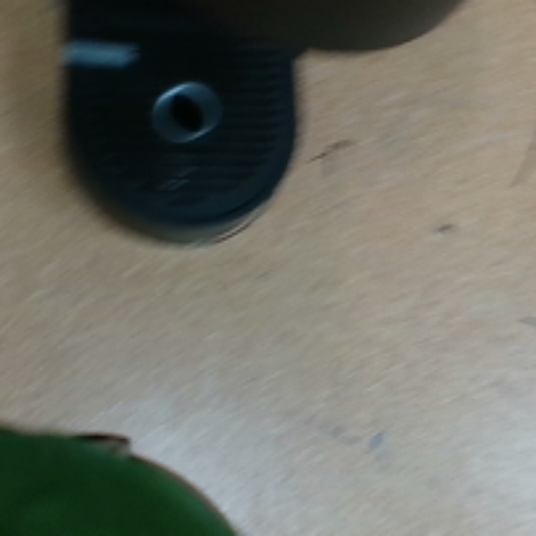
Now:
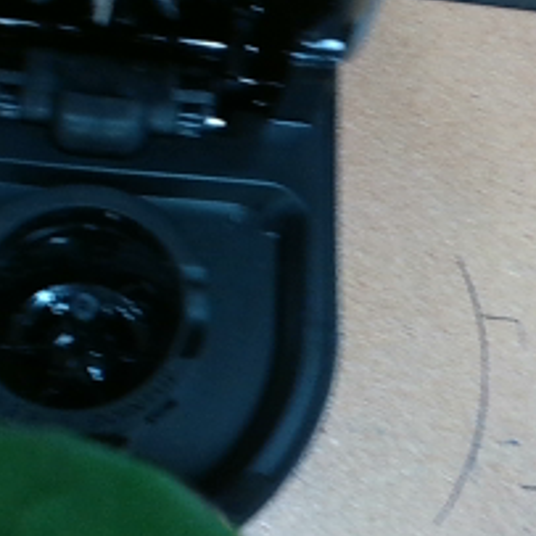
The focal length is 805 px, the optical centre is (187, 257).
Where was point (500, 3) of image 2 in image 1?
out of view
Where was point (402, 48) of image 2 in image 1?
out of view
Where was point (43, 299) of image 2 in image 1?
out of view
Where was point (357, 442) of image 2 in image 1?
[439, 115]
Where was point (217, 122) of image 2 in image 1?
out of view
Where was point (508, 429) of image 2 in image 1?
out of view
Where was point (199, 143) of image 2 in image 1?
out of view
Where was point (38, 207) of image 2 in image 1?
out of view
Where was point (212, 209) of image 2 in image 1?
out of view
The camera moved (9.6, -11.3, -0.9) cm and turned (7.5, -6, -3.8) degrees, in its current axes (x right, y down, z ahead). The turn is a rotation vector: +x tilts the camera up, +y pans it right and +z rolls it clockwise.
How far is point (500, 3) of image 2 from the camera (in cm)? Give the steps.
Match in image 1: out of view, so can't triangulate
Depth by eye ~ 57.0 cm
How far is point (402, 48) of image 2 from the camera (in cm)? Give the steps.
Match in image 1: out of view, so can't triangulate
Depth by eye ~ 55.0 cm
